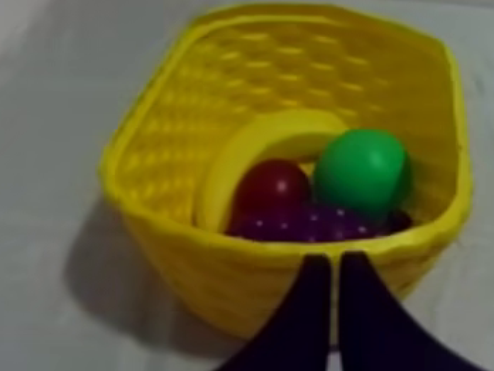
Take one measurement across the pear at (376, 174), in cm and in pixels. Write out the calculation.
True span ≈ 5.9 cm
Edges: (321, 156), (410, 185)
Span in the image = √((410 - 321)² + (185 - 156)²) = 94 px
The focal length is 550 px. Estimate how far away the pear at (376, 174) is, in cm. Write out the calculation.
Depth = focal length × true span / span in the image = 550 × 5.9 / 94 = 34.5 cm
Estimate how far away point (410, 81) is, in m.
0.372
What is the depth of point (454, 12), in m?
0.634
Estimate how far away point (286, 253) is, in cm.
21.1
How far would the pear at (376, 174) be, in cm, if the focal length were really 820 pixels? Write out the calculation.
Depth = focal length × true span / span in the image = 820 × 5.9 / 94 = 51.5 cm
